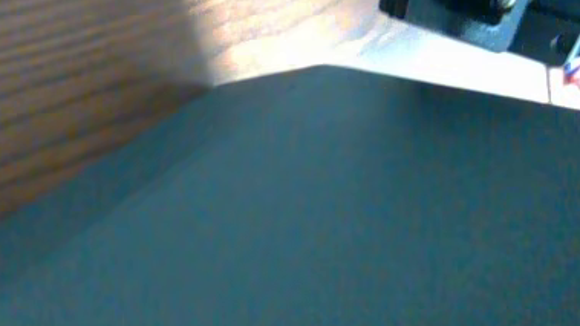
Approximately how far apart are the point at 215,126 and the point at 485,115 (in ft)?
0.360

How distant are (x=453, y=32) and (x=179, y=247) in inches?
5.72

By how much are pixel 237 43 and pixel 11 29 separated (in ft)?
0.491

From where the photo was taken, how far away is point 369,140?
17.7 centimetres

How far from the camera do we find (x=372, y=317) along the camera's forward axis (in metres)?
0.106

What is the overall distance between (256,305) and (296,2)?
30.6 cm

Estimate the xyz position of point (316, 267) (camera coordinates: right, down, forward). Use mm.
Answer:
(6, 26, 123)

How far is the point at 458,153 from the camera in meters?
0.159

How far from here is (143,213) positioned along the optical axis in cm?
16.4

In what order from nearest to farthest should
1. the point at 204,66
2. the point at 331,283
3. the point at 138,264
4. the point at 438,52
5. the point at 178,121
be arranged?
the point at 331,283 → the point at 138,264 → the point at 178,121 → the point at 204,66 → the point at 438,52

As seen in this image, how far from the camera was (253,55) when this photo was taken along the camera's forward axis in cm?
34.3

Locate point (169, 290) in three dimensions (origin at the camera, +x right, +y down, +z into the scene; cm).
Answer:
(-3.2, 3.3, 12.5)

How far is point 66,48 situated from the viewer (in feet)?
0.769

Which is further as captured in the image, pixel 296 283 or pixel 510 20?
pixel 510 20

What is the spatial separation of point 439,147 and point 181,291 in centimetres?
9.3

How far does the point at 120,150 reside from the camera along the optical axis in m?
0.242

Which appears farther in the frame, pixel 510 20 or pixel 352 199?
pixel 510 20

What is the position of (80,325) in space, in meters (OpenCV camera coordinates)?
(-0.053, 0.041, 0.118)

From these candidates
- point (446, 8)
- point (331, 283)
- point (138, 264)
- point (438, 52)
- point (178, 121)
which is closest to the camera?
point (331, 283)

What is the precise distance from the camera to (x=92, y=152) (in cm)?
24.4

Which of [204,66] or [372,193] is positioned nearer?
[372,193]

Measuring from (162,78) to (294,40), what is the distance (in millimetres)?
129

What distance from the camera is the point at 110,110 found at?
0.255 metres
